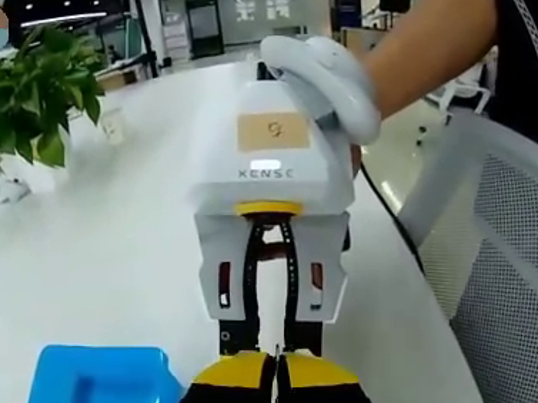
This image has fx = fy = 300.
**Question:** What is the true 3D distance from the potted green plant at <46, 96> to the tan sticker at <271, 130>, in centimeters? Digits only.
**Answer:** 49.2

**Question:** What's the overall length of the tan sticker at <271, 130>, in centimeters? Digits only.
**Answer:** 2.4

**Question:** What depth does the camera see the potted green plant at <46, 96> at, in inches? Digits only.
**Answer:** 14.5

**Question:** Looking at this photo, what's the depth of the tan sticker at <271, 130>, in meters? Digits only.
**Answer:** 0.103

